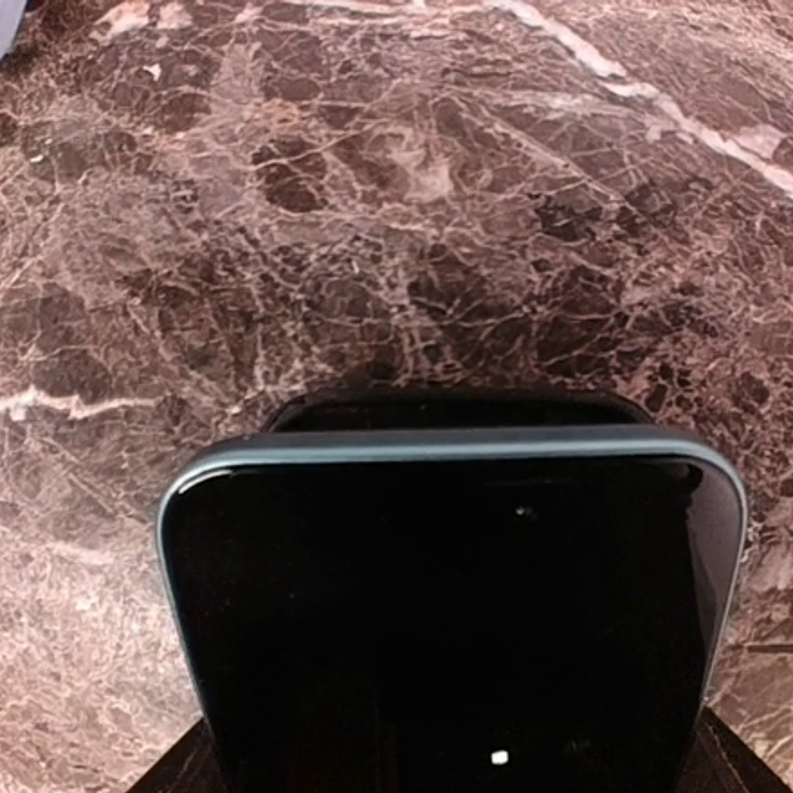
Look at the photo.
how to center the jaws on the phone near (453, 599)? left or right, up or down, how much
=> 0.0 centimetres left, then 3.7 centimetres up
